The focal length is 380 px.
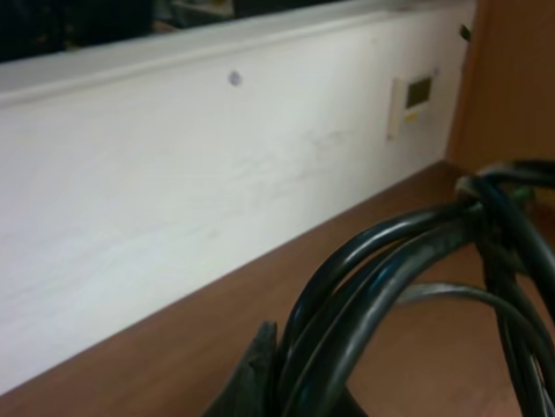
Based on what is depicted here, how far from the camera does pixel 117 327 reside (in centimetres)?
58.6

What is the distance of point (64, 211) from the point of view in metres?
0.461

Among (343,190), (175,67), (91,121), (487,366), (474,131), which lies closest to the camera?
(91,121)

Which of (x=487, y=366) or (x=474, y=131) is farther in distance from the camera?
(x=474, y=131)

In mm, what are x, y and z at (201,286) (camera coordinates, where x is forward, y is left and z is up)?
(653, 129, -134)

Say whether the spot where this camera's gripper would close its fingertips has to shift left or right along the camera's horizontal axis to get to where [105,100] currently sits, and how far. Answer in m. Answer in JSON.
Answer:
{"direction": "left", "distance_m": 0.198}

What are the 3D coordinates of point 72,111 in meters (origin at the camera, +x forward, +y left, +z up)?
(0.419, 0.224, 0.106)

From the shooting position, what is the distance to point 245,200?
622 millimetres

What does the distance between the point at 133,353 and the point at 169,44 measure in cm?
43.2

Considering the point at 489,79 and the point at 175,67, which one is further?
the point at 489,79

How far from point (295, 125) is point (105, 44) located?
0.288 metres

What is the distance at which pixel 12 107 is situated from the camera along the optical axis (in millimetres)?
388

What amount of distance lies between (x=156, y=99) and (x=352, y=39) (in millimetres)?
333

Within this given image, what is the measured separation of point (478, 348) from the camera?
520 mm

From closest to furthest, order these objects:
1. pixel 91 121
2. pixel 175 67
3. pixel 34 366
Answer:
pixel 91 121
pixel 175 67
pixel 34 366

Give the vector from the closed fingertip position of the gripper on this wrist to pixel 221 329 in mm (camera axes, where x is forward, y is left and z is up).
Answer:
(487, 89, -152)

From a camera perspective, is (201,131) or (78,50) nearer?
(78,50)

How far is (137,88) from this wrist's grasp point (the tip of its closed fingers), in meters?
0.428

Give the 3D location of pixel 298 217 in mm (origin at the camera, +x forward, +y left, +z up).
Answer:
(721, -42, -17)

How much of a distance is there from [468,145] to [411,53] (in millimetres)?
316

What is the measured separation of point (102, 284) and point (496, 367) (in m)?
0.558

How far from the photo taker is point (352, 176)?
763 mm

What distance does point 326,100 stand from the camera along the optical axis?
0.629 metres

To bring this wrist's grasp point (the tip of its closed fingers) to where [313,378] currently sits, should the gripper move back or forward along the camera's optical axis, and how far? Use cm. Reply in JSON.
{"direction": "back", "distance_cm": 3.0}

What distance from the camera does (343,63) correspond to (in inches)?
24.20

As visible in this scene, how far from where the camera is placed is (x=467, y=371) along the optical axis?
49.5 centimetres

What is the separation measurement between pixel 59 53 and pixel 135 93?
9.8 centimetres
